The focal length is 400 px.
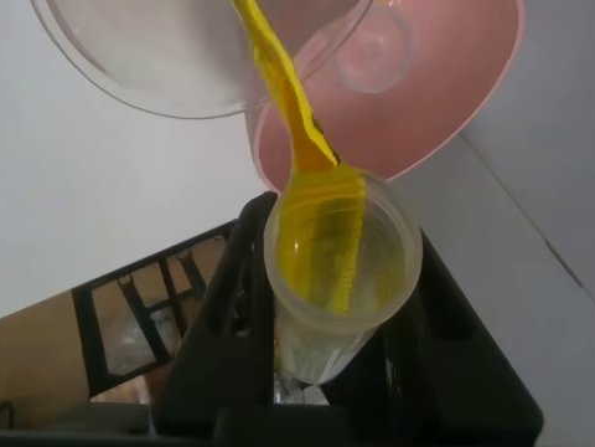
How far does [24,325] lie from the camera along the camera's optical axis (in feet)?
6.440

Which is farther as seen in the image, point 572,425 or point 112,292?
point 112,292

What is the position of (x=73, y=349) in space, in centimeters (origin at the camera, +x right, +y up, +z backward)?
(-128.2, -72.1, -226.2)

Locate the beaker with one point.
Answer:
[165, 68]

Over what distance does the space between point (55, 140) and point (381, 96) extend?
20.4 centimetres

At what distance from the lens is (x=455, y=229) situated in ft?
1.404

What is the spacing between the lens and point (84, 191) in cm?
26.9

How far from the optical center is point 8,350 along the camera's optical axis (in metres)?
2.050

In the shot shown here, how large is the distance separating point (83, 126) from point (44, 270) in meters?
0.160

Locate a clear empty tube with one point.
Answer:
(374,56)

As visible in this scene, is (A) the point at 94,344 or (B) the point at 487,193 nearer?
(B) the point at 487,193

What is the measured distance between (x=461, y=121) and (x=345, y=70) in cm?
8.0

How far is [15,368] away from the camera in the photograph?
217.5cm

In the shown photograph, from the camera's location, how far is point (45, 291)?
0.350 m

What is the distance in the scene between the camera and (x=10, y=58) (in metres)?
0.179

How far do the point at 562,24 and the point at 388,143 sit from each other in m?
0.133

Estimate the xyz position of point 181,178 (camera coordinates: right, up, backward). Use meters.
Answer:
(-0.087, 0.034, -0.301)

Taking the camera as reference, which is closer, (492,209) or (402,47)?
(402,47)

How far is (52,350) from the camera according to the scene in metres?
2.192
